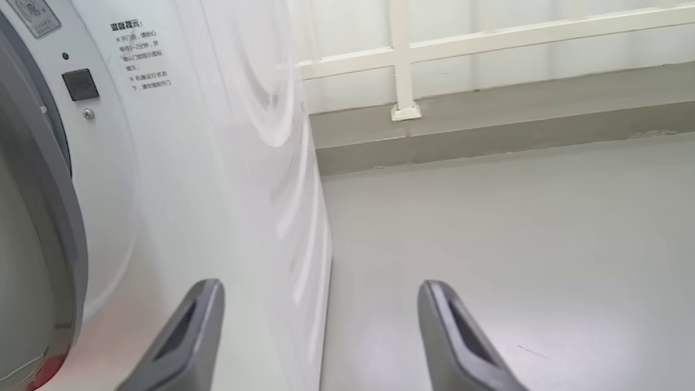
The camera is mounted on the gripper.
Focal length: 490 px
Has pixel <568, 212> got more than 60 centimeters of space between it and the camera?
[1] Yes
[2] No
[1] Yes
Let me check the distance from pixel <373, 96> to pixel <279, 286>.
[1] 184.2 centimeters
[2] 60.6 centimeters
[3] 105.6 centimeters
[3] 105.6 centimeters
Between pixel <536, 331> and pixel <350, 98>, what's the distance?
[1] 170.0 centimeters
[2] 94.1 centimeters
[2] 94.1 centimeters
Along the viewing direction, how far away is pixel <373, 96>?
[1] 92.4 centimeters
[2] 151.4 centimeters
[2] 151.4 centimeters
